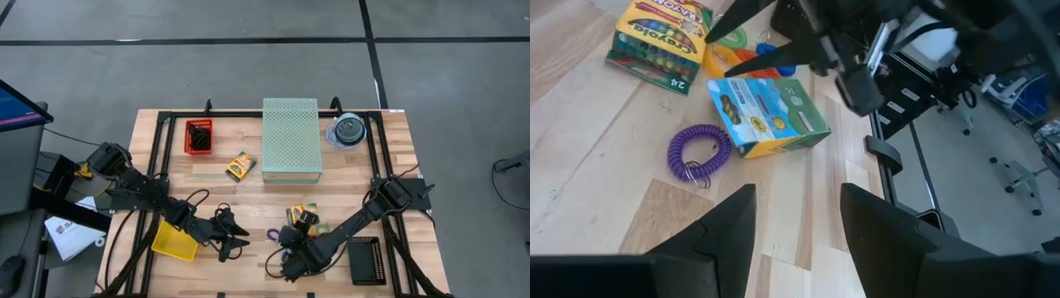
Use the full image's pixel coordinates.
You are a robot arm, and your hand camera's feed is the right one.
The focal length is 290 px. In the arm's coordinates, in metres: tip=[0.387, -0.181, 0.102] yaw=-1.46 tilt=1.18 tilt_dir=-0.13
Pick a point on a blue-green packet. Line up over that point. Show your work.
Blue-green packet: at (769, 114)
Spot straight below the gripper: (702, 281)
Gap right in the image ≈ 0.025 m
Gap up in the image ≈ 0.138 m
Image right, in the arm's axes = (cos(yaw), sin(yaw)) = (cos(-1.46), sin(-1.46)) = (0.111, -0.994)
Image up, in the arm's axes = (-sin(yaw), cos(yaw)) = (0.994, 0.111)
Move = gap right * image right + gap up * image up = 0.025 * (0.111, -0.994) + 0.138 * (0.994, 0.111) = (0.140, -0.010) m
Target = tip + move = (0.387, -0.181) + (0.140, -0.010) = (0.527, -0.191) m
Distance to move = sqrt(0.140^2 + (-0.010)^2) = 0.140 m
Lined up before the move (within 0.02 m)? 0.140 >= 0.02, so no
